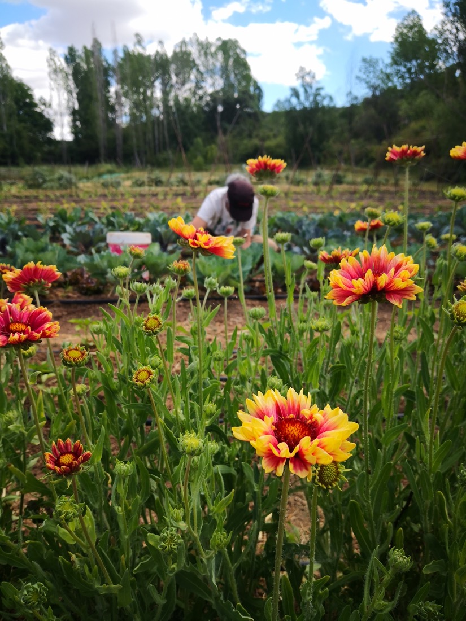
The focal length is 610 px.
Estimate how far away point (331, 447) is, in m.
1.08
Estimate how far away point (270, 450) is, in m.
1.07
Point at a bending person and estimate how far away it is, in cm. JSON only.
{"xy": [231, 211], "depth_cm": 383.8}
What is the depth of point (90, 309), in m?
3.32
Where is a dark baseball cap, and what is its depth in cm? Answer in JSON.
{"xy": [240, 200], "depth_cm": 374.2}
